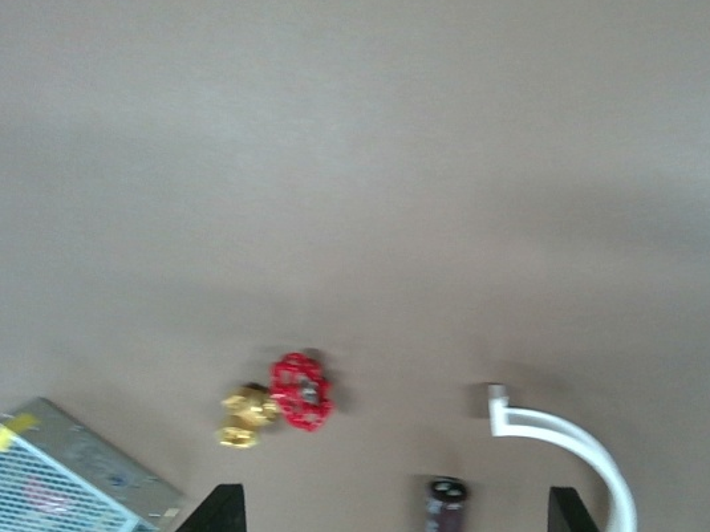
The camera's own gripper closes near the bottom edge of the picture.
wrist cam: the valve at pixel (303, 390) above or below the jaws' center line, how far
0.4 cm up
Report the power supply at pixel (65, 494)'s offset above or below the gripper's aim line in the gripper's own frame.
7.7 cm down
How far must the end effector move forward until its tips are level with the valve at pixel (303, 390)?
15.9 cm
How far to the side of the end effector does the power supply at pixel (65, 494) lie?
24.5 cm left
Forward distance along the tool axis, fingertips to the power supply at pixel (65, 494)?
18.7 cm
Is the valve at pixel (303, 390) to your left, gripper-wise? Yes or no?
yes
